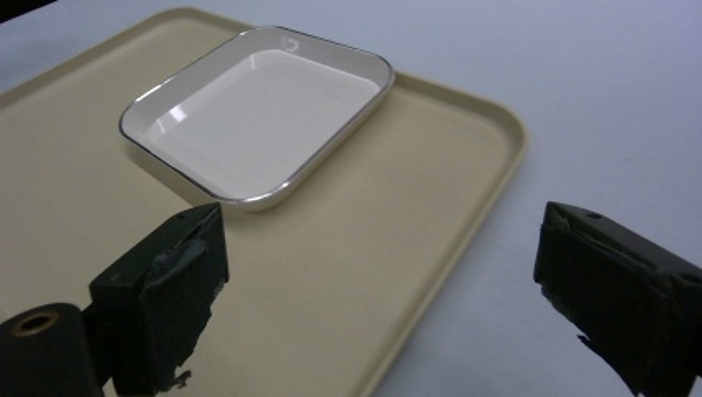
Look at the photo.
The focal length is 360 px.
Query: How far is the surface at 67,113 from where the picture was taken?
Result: 29.1 centimeters
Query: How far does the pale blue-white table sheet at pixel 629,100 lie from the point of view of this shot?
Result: 23.0 centimeters
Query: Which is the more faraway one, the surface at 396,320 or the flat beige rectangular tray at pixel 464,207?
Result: The flat beige rectangular tray at pixel 464,207
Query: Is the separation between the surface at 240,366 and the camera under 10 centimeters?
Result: No
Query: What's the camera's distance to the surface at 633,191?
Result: 18.6 centimeters
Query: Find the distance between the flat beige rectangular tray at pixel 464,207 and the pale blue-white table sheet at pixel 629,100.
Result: 14.4 centimeters
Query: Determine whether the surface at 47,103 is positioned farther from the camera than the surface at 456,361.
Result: Yes
